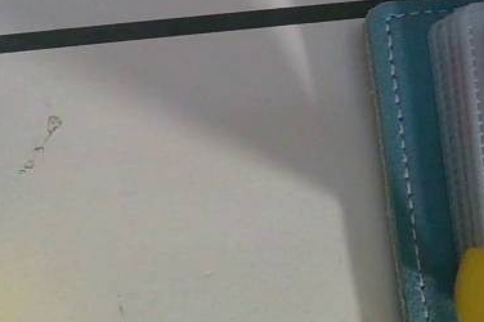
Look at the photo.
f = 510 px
Input: Tell me the sideways offset of the holder @ column 415, row 202 relative to the end effector.
Output: It's 41 millimeters to the right.
Input: Using the camera on my hand, how far up or down is the holder @ column 415, row 202 from where I point?
Output: Target offset 9 millimeters up.
